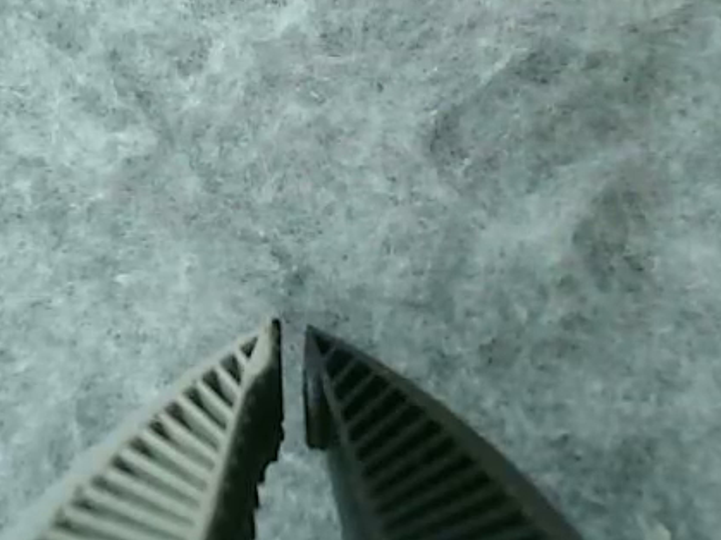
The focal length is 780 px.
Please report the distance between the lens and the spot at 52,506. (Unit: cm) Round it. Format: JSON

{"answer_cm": 9}

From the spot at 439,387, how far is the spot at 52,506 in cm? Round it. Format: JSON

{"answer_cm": 7}

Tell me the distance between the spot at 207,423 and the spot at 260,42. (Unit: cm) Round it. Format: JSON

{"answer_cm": 8}

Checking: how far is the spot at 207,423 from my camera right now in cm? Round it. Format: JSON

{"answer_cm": 11}

